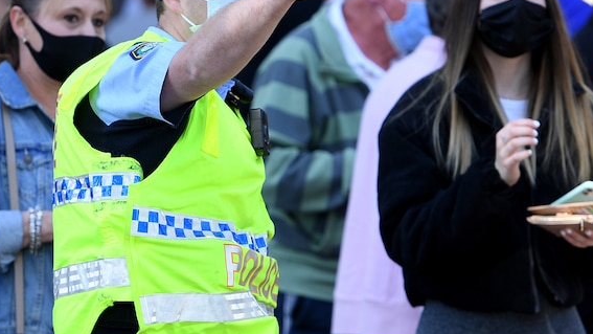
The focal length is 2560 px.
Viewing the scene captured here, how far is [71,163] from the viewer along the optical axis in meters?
5.88

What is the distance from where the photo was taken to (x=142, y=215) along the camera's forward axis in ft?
18.6

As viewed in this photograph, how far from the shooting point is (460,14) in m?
8.44

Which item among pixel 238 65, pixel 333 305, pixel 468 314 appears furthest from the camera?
pixel 333 305

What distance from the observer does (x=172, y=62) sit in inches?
213

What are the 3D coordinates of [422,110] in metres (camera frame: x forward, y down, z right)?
(8.17, -0.18, 0.40)

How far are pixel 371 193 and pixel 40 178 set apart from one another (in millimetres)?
1783

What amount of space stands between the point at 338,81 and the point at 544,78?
8.43 feet

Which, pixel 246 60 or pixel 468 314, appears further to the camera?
pixel 468 314

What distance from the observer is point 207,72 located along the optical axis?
5292 mm

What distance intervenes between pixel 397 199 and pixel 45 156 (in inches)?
45.4

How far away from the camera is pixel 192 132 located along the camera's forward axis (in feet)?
18.9

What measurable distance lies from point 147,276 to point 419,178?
7.81 feet

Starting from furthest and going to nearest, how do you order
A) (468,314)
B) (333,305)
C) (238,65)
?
(333,305) → (468,314) → (238,65)

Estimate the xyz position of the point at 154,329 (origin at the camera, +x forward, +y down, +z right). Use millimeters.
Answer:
(5667, 359, -315)

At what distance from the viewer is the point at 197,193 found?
18.9 ft

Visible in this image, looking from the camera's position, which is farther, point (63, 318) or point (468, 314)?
point (468, 314)

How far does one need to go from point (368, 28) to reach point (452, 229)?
377 cm

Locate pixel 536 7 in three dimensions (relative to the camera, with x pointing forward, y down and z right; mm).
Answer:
(8261, -514, 774)

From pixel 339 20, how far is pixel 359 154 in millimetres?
1665

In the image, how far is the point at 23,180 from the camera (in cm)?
814

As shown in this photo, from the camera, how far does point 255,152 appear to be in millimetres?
6166

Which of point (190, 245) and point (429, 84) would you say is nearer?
point (190, 245)
